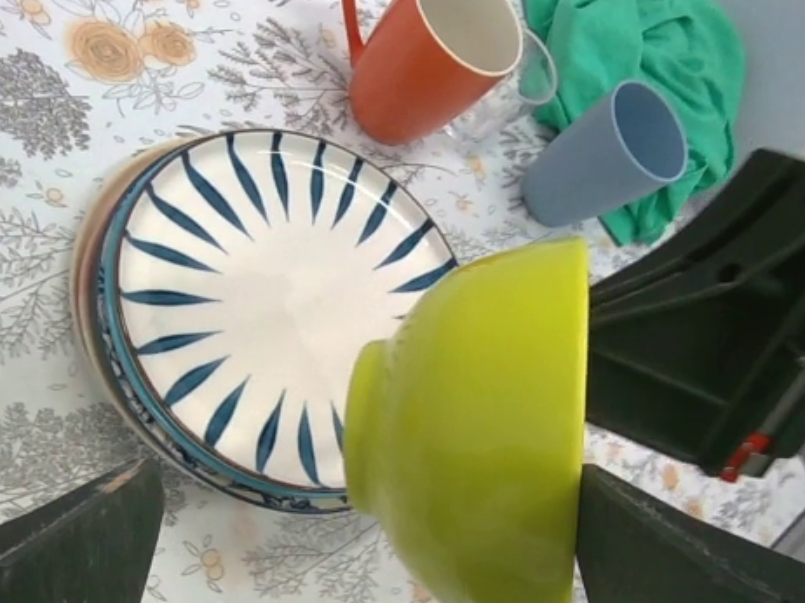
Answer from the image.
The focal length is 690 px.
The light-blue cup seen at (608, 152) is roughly 6.9 centimetres across.
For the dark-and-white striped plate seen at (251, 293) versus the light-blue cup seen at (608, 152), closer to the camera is the dark-and-white striped plate.
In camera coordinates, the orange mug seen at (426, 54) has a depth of 39.5 centimetres.
